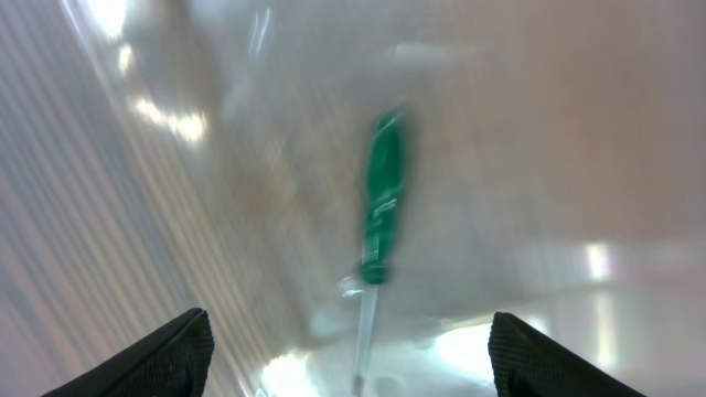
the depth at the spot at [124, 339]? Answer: Approx. 20.9cm
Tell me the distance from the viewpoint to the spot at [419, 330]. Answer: Approx. 19.0cm
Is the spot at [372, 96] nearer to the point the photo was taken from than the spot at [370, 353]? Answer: Yes
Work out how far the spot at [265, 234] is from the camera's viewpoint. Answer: Approx. 18.4cm
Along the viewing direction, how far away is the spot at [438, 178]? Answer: Approx. 16.9cm
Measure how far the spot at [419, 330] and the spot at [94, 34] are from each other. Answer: Approx. 21.7cm
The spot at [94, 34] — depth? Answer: Approx. 16.7cm
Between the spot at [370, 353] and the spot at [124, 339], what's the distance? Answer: Approx. 14.5cm
